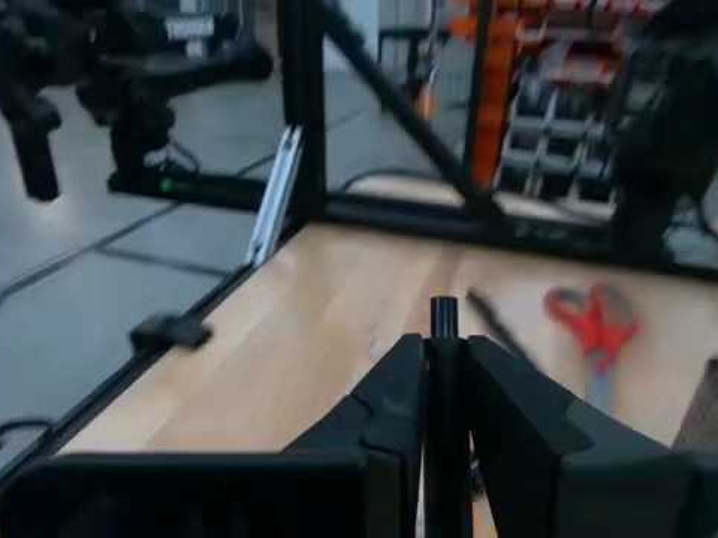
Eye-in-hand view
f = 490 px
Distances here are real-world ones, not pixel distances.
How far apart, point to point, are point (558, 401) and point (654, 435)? 28.0 cm
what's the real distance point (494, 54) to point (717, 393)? 228.8 cm
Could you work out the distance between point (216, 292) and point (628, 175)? 39.5 cm
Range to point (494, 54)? 217.5 cm
